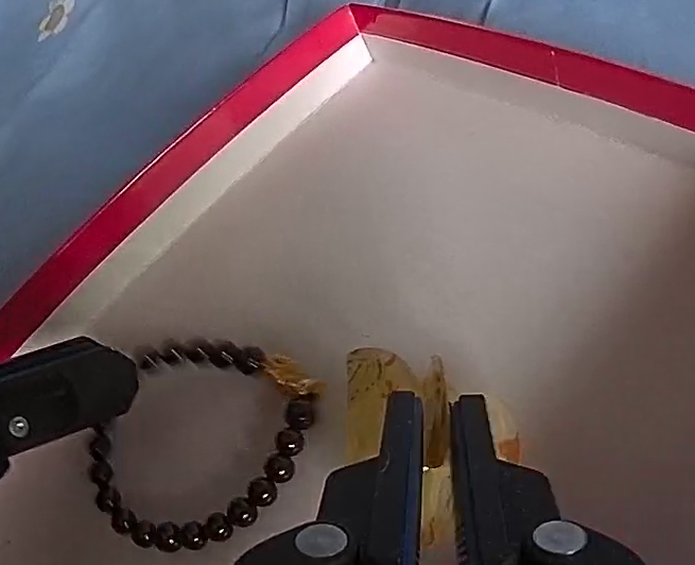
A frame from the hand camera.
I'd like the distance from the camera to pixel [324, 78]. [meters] 0.244 m
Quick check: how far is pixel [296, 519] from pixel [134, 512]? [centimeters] 5.1 cm
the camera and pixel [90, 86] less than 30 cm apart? no
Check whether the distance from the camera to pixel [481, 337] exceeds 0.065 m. yes
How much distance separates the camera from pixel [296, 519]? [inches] 6.0 in
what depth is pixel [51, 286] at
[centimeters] 21.0 cm
